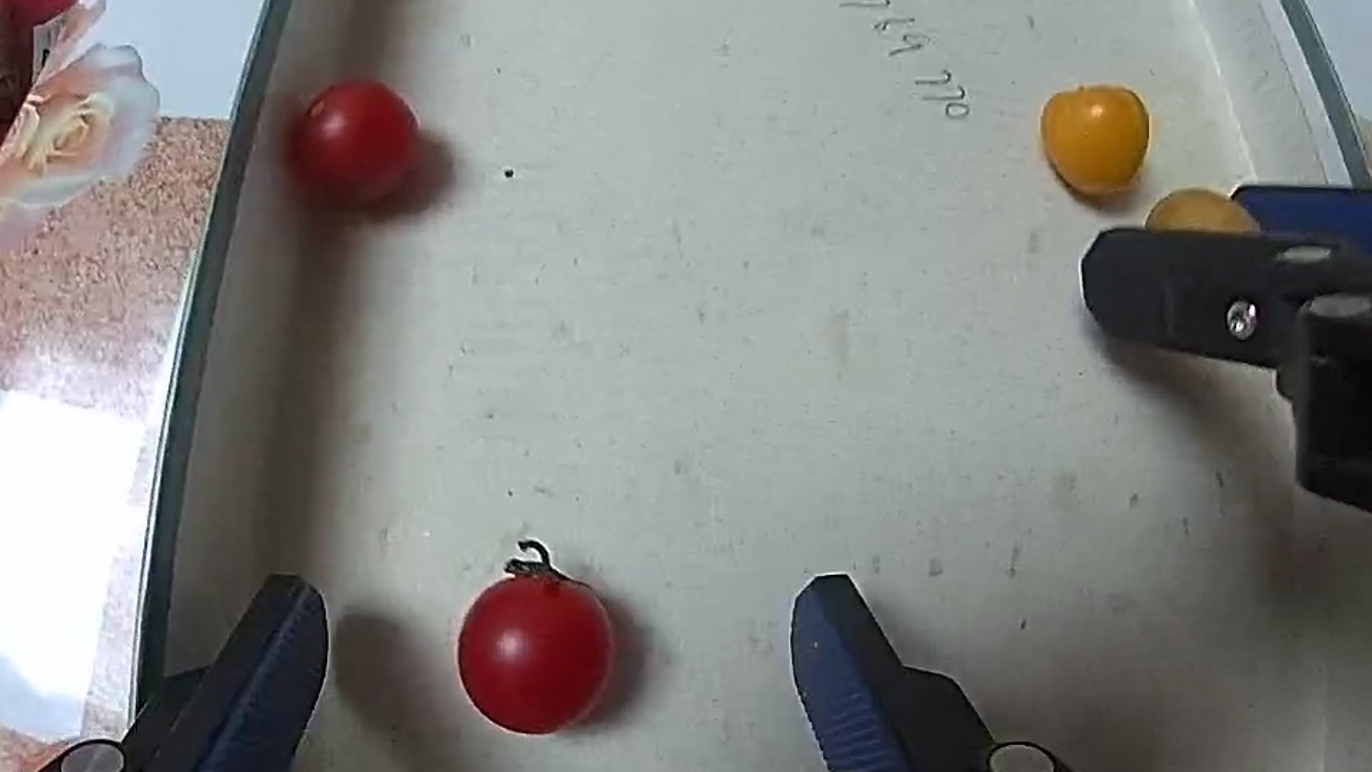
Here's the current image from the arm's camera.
### how wide would u say the red cherry tomato at (536,632) is
Around 0.021 m, I'd say.

### How much distance separates the camera from the red cherry tomato at (536,632)?
0.112 m.

### What's the camera's distance to the yellow cherry tomato at (1092,129)?
0.137 m from the camera.

### The white tray is how far from the camera?
I'd estimate 0.146 m.

